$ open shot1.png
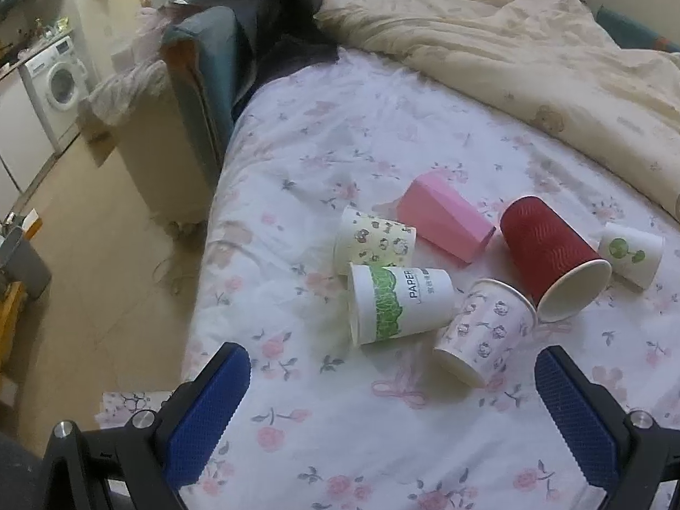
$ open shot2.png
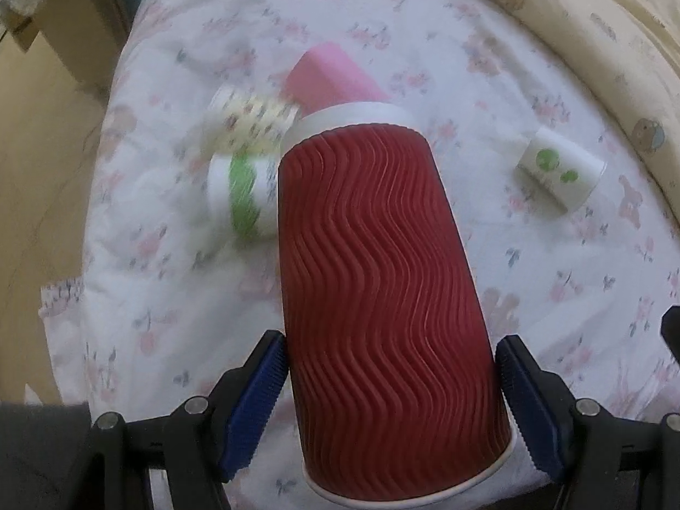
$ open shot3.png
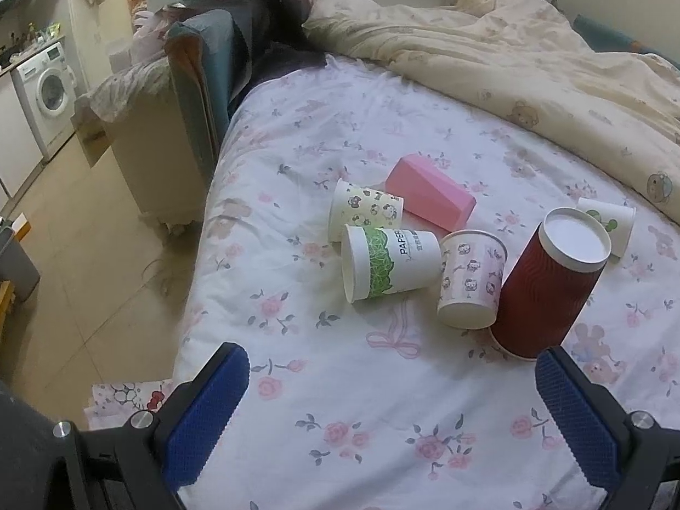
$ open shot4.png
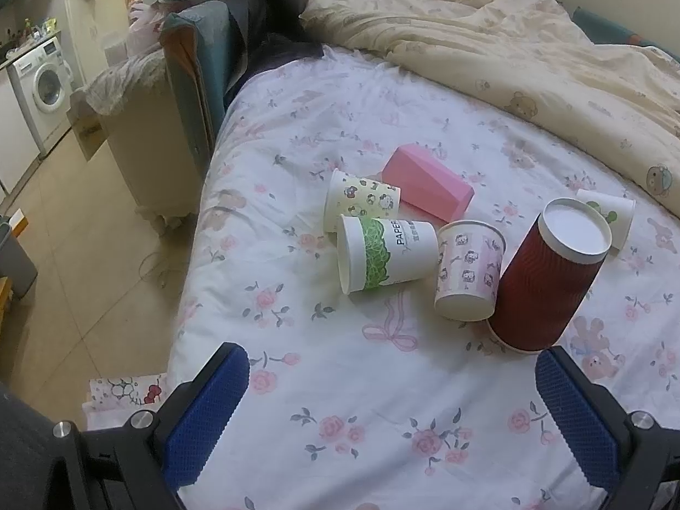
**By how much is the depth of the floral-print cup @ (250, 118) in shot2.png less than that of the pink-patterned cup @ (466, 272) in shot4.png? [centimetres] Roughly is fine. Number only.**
4

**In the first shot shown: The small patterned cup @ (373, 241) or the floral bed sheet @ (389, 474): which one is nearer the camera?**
floral bed sheet

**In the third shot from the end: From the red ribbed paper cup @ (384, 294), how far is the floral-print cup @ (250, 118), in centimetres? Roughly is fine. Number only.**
21

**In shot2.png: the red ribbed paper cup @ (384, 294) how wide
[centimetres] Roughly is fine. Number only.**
6

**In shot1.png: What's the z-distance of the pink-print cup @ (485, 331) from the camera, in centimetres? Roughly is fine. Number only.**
24

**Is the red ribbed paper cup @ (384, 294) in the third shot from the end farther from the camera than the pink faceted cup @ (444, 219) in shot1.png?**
nope

